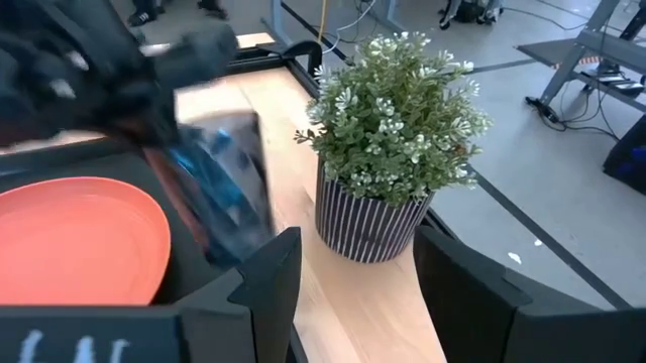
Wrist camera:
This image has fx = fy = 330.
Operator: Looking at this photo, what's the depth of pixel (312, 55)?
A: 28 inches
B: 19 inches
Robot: A
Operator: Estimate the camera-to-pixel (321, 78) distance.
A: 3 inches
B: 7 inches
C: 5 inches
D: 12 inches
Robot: D
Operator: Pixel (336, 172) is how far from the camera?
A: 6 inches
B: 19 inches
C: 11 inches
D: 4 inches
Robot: C
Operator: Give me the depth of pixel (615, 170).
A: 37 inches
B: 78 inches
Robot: B
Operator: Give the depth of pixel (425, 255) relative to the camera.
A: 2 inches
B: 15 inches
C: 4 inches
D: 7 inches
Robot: C
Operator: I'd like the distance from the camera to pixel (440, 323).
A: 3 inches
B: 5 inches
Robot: A
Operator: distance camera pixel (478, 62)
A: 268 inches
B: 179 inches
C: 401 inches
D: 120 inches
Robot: D
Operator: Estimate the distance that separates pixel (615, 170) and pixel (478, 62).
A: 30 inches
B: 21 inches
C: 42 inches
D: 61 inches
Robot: D
